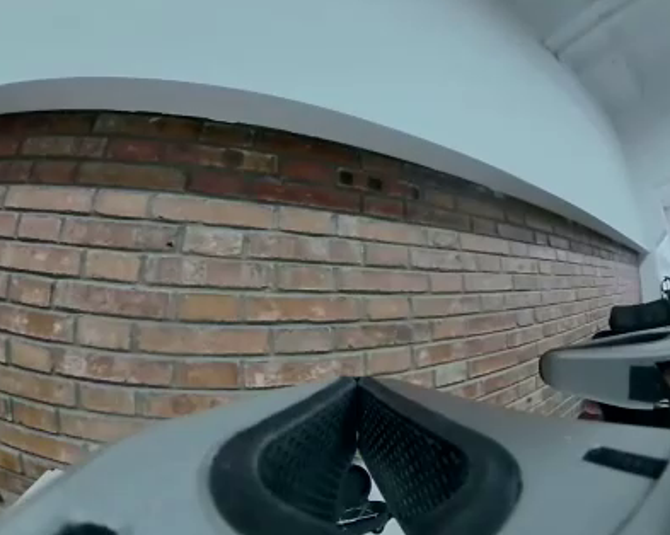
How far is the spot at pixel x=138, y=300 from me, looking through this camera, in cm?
about 39.2 cm

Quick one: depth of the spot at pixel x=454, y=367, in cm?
about 59.6 cm

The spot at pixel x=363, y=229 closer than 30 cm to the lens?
no

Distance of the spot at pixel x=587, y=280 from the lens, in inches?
about 38.2 in

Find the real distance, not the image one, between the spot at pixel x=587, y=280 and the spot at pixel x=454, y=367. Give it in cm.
about 105.5 cm

